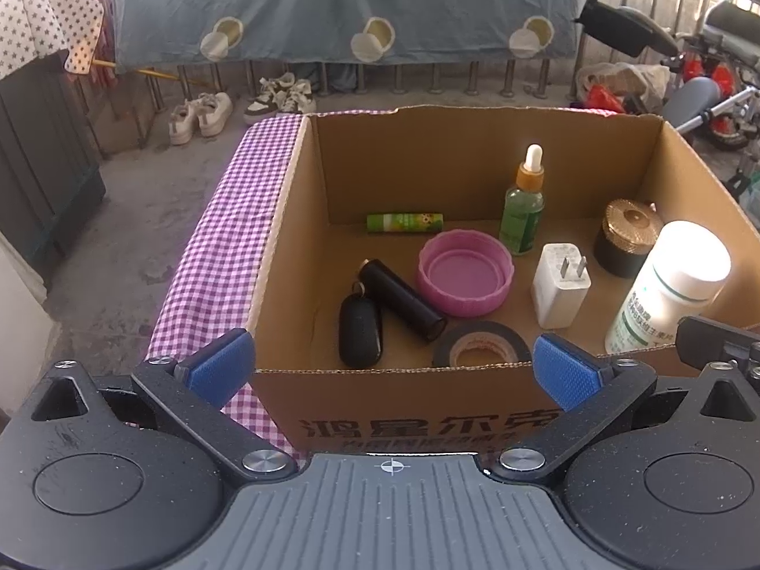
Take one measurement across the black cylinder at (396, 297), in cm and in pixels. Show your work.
Physical span ≈ 7.3 cm
Edges: (361, 267), (440, 334)
Apparent span = √((440 - 361)² + (334 - 267)²) = 104 px
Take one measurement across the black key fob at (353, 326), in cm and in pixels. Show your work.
Physical span ≈ 2.8 cm
Edges: (338, 326), (381, 326)
Apparent span = 381 - 338 = 43 px
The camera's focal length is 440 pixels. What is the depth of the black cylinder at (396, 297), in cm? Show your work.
Depth = focal length × physical span / apparent span = 440 × 7.3 / 104 = 30.9 cm
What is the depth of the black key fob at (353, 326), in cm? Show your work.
Depth = focal length × physical span / apparent span = 440 × 2.8 / 43 = 28.7 cm
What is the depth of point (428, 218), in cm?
35.1
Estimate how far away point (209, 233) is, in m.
0.367
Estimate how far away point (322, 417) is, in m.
0.190
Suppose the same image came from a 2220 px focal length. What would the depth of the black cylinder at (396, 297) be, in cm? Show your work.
Depth = focal length × physical span / apparent span = 2220 × 7.3 / 104 = 155.8 cm
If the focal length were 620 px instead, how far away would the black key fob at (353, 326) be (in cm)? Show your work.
Depth = focal length × physical span / apparent span = 620 × 2.8 / 43 = 40.4 cm
